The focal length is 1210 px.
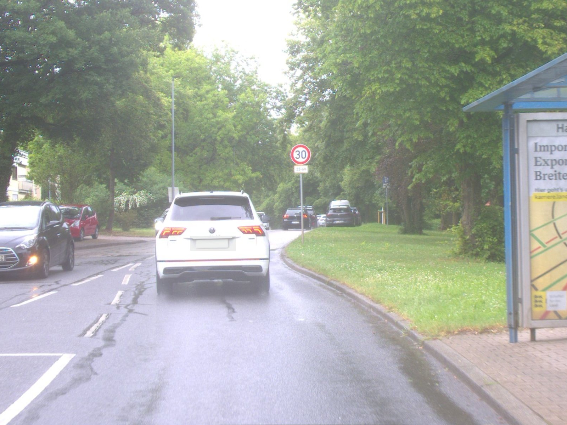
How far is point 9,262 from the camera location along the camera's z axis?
81.9 ft

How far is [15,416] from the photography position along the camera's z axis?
849 cm

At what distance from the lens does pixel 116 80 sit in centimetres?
4244

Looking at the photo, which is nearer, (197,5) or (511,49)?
(511,49)

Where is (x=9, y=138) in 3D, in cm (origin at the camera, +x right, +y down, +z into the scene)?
(-1020, -274, 4526)

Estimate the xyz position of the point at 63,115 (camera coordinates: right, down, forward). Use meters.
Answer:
(-9.33, -4.07, 51.64)

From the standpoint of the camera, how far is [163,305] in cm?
1709

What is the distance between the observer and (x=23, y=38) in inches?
1617

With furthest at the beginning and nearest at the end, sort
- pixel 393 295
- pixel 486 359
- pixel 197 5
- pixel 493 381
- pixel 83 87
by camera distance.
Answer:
pixel 197 5 > pixel 83 87 > pixel 393 295 > pixel 486 359 > pixel 493 381

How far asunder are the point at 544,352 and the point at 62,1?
1395 inches

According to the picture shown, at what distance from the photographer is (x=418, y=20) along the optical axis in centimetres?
2308

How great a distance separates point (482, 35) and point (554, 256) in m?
12.7

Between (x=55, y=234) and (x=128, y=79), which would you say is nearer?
(x=55, y=234)

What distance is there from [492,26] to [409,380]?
1436cm

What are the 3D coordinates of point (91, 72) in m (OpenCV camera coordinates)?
(-6.76, -4.93, 42.96)

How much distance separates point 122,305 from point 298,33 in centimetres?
4312

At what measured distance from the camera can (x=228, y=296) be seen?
18601 mm

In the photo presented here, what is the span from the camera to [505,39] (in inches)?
924

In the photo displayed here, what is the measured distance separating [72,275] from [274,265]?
7722 mm

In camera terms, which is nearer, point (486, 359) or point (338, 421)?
point (338, 421)

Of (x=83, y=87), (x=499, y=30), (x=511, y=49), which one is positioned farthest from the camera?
(x=83, y=87)

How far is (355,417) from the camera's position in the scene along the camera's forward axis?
27.1 feet

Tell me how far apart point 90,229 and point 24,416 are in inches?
1697
